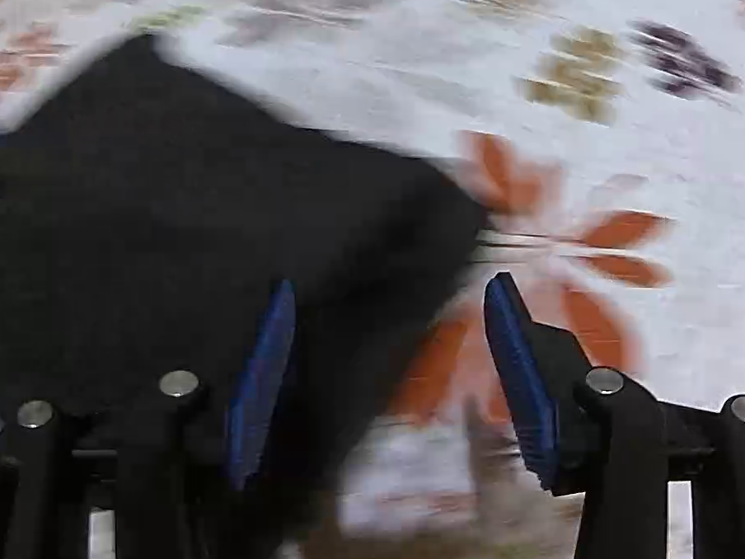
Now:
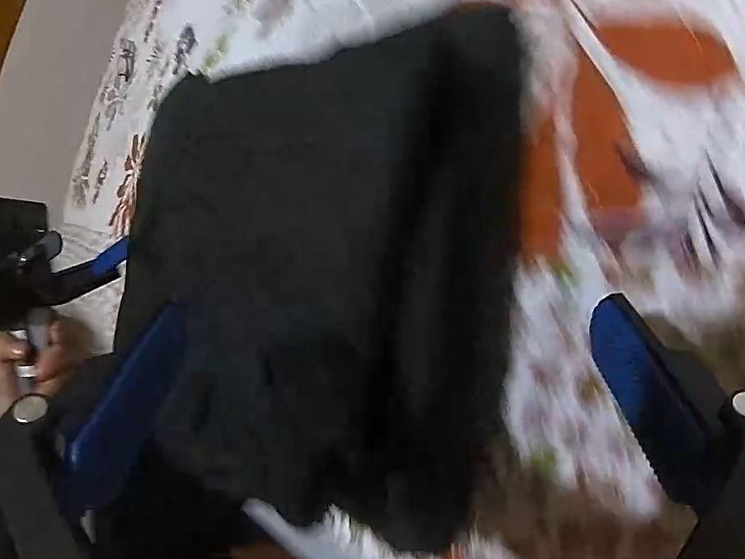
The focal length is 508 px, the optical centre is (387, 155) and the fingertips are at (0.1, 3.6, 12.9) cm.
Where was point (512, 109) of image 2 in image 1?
[444, 287]
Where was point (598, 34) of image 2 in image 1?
[549, 281]
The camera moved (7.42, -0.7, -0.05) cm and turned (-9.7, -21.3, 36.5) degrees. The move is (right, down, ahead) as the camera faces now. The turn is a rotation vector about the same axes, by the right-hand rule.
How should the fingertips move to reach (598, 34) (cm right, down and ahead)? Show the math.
Match in image 1: (549, 281)
Lens distortion: significant, but it mostly cancels in the depth
With the camera's turn undone = (549, 281) rotated by (9.7, 21.3, -36.5) degrees = (811, 1)
Shift in x = 811 - 598 = 213 px
Pixels from centre = 811 - 387 = 424 px
Depth = (focal length × move right - pixels from centre × move ahead) / shift = (508 × 7.42 - 424 × (-0.05)) / 213 = (3769.36 - (-21.2)) / 213 = 3790.56 / 213 = 17.8 cm
Right of the camera ≈ 8.1 cm
Down from the camera ≈ -4.6 cm
From the fingertips = (right, down, depth) - fingertips = (8.1, -4.6, 17.8) - (0.1, 3.6, 12.9) = (8.0, -8.2, 4.9) cm
Between the fingers? no
